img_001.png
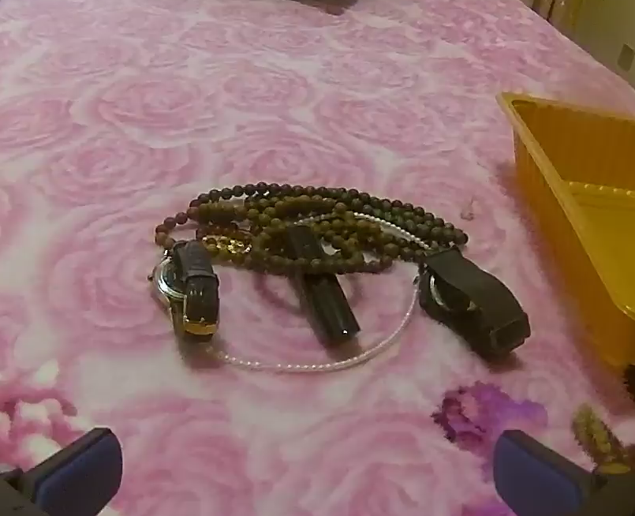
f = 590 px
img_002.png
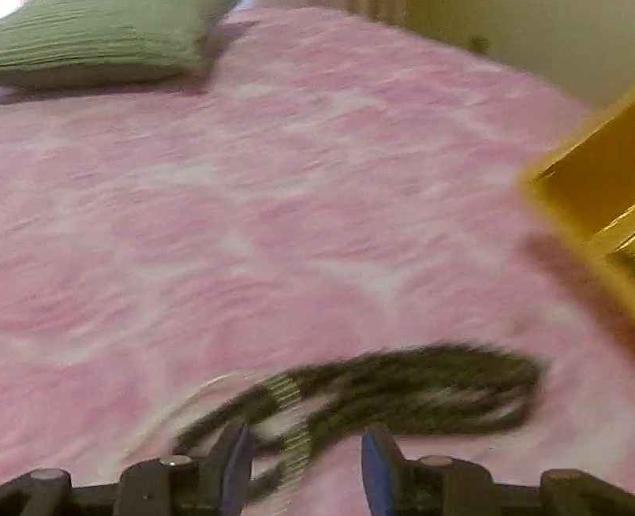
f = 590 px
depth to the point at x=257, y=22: 43.1 in.
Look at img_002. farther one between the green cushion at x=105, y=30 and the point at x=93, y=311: The green cushion at x=105, y=30.
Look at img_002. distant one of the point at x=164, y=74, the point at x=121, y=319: The point at x=164, y=74.
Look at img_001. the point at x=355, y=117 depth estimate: 21.1 in.
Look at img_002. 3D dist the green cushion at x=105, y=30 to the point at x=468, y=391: 27.8 in.
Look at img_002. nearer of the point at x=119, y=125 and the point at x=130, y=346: The point at x=130, y=346.
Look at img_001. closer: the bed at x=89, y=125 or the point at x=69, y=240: The point at x=69, y=240.
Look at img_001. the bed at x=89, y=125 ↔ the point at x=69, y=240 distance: 6.5 in.
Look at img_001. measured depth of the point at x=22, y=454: 8.5 in.
